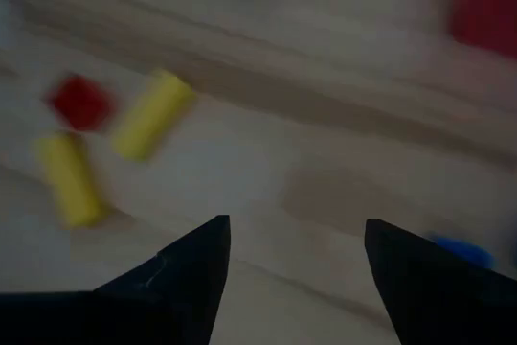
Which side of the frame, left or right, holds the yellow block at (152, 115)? left
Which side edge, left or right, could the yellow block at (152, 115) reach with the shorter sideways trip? left
